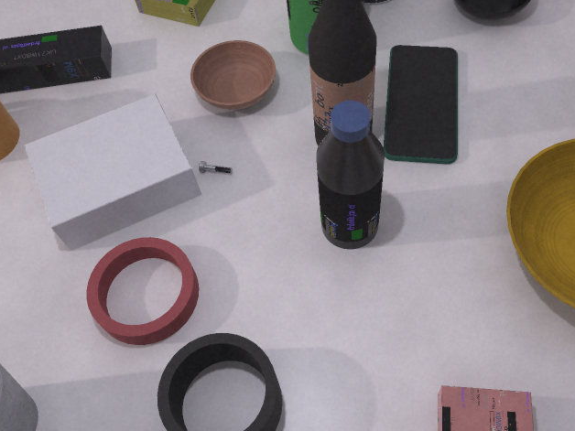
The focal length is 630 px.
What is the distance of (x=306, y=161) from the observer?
65.4cm

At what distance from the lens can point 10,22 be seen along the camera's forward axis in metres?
0.792

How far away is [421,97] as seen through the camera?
673mm

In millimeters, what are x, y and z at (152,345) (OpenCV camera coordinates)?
(-120, 116, 569)

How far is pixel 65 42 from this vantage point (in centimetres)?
71.5

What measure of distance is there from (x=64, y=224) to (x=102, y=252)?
4.9 centimetres

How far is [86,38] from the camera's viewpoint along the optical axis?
28.18 inches

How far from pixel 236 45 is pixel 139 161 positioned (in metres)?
0.188

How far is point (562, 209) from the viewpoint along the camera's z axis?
0.596m

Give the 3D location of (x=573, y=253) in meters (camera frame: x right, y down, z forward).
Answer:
(0.266, 0.035, 0.573)

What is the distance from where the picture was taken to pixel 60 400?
1.811ft

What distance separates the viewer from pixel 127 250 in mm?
592

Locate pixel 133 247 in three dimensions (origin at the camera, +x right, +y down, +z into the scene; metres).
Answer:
(-0.143, 0.030, 0.593)

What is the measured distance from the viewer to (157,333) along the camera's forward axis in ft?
1.823
